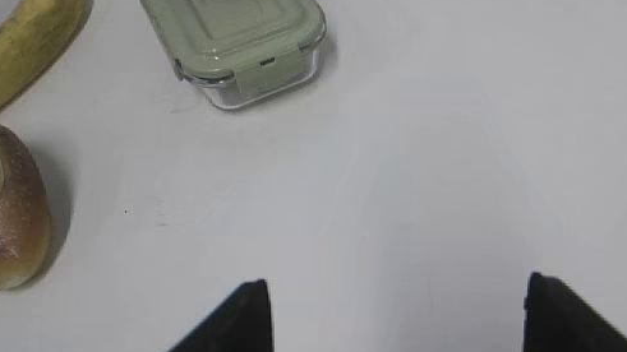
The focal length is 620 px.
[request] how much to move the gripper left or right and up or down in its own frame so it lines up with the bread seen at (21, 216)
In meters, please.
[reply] Left 0.216 m / down 0.093 m
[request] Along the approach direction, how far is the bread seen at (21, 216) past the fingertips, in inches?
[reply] 9.4 in
